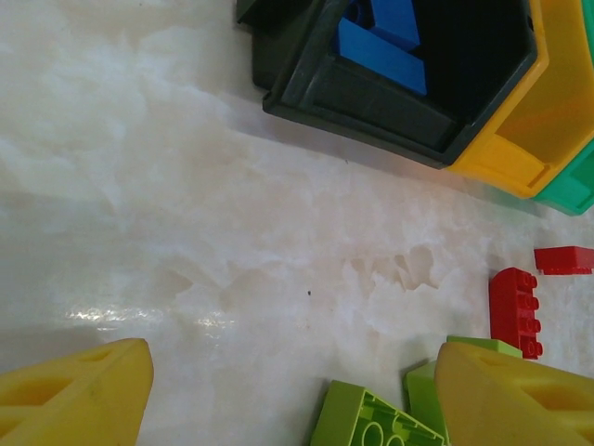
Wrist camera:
Advising a photographer using on-camera flash on two matching objects: which risks being overexposed, the red lego located at [514, 304] or the green lego located at [355, 418]?
[a] the green lego
[b] the red lego
a

If this image were rotated a full 360 degrees, on which side of the red lego located at [514, 304] would the green lego located at [355, 418] be, left or right?
[a] left
[b] right
a

If the green lego located at [355, 418] stays put and the red lego located at [514, 304] is nudged so they touch, which way is the red lego located at [514, 304] nudged, left or right, as the camera sees it?
[a] right
[b] left
b

If a depth image from this camera shows near things brighter, would the red lego located at [514, 304] appear darker than the green lego located at [355, 418]?
[a] yes
[b] no
a

